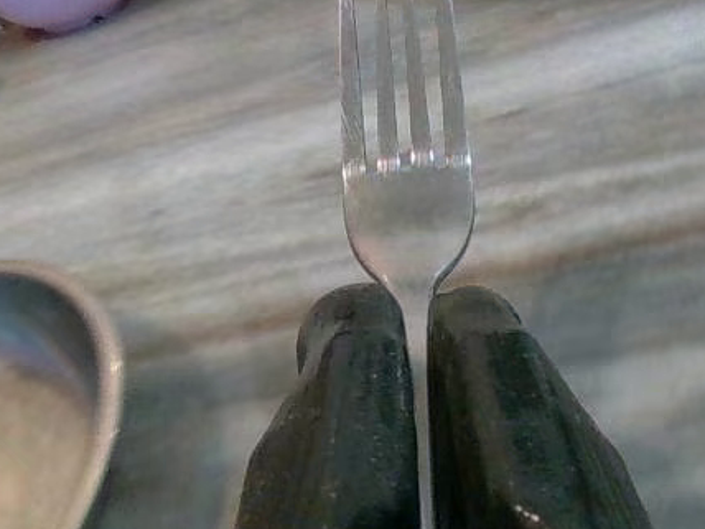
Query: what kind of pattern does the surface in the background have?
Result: blurry, streaky bands
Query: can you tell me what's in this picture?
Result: two dark gripper fingers hold a metal fork over a streaky grey and beige surface, with part of a round, rimmed dish at the left and a bit of something purple in the top left corner.
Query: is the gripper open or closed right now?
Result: it's closed, with its fingers pinched around the handle of a fork.
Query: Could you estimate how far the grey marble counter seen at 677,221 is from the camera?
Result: around 0.17 metres
